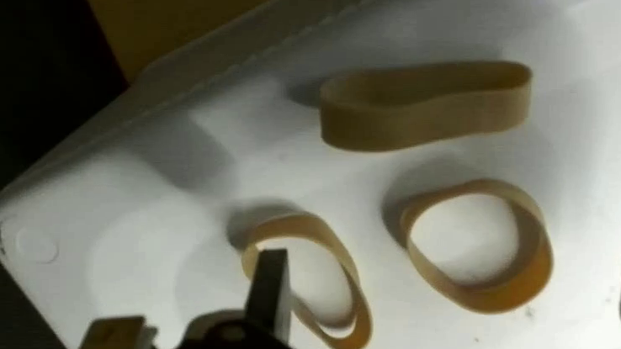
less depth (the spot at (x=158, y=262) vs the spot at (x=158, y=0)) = the spot at (x=158, y=262)
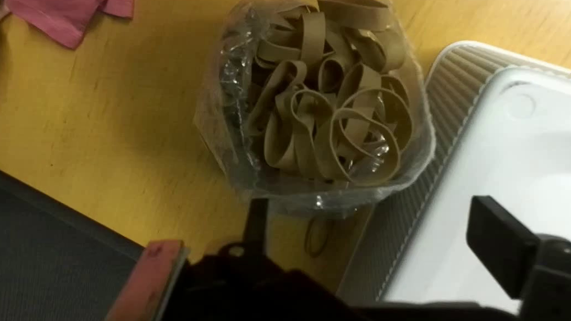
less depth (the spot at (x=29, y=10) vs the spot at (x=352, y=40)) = the spot at (x=352, y=40)
